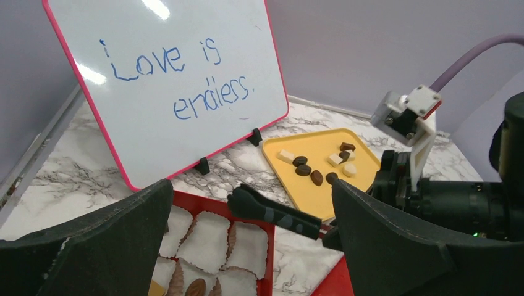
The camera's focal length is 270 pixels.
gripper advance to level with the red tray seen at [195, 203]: 12.6 cm
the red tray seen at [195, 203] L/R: left
